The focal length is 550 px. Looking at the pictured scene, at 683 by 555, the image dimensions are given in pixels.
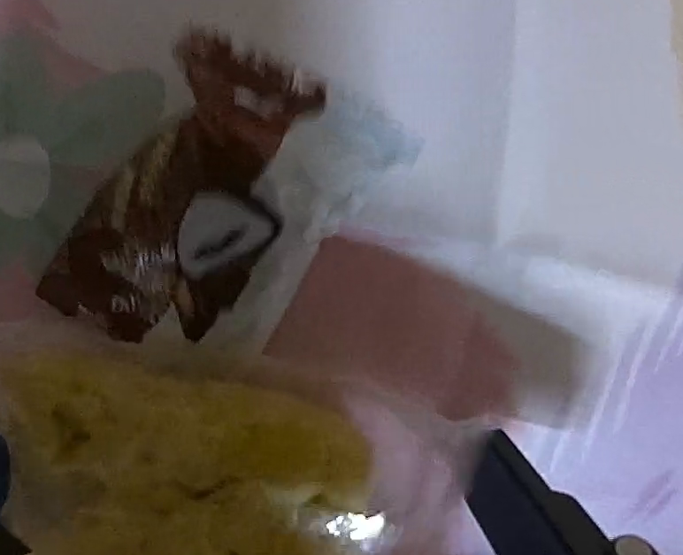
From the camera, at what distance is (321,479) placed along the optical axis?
9.7cm

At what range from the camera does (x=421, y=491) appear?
113mm

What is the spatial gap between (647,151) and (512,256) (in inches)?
1.74

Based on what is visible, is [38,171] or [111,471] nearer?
[111,471]

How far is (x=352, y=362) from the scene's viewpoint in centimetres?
11.6

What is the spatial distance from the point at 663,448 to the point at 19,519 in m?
0.157

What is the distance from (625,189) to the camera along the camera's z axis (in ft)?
0.372

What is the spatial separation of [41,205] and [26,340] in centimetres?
3.4

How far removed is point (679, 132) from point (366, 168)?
0.081 m

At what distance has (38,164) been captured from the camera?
0.114m

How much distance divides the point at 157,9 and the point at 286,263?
6.9cm

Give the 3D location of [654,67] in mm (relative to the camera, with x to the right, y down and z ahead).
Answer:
(80, -50, 111)

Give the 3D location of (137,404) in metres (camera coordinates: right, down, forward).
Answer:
(-0.038, 0.024, 0.095)

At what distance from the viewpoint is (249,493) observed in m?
0.095

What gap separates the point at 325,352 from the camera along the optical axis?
11.6cm

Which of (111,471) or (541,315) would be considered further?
(541,315)

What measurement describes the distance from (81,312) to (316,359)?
0.054 metres

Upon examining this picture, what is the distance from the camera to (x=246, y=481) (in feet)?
0.310

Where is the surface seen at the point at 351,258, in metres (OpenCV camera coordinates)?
(0.002, -0.004, 0.115)

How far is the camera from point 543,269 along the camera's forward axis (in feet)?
0.377
